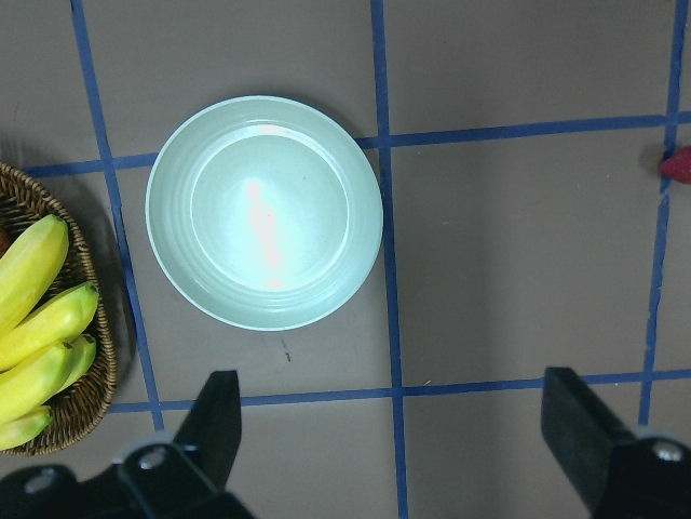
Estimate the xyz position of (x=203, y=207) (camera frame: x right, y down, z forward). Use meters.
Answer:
(-0.128, -0.043, 0.430)

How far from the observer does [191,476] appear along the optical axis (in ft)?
0.310

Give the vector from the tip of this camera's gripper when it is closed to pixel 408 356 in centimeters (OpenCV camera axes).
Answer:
(4.0, 5.4, 31.6)

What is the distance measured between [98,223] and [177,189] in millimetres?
86

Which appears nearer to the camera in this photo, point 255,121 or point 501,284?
point 255,121

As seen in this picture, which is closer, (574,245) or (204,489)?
(204,489)

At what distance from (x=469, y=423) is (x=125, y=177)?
15.35 inches

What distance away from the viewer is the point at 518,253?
17.61 inches

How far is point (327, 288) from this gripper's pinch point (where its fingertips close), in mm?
285

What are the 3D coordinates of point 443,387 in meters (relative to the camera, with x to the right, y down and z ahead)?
(0.085, 0.124, 0.484)

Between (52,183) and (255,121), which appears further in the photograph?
(52,183)

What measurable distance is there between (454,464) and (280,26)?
435mm

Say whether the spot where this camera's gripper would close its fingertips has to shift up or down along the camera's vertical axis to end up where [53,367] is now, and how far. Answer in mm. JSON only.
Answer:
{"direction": "down", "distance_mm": 47}

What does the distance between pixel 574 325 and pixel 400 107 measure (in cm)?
25.4

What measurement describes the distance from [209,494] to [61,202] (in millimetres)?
436

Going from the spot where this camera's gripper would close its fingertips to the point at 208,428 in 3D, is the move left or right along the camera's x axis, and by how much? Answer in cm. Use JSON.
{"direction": "left", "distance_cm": 4.5}

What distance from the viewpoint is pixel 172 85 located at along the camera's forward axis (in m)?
0.414

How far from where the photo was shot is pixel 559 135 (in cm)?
42.0

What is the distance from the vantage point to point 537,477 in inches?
20.08

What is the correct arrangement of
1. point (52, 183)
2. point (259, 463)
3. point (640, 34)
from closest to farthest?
point (640, 34)
point (52, 183)
point (259, 463)

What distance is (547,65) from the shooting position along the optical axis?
40.7cm

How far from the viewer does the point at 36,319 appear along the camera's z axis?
40.1cm

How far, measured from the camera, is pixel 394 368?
479mm

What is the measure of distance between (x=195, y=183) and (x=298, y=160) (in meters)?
0.089

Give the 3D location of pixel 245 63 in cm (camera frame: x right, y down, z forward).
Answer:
(-8.8, -15.7, 40.8)

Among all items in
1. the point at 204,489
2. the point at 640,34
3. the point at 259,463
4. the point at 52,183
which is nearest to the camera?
the point at 204,489

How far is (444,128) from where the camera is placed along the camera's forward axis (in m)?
0.419
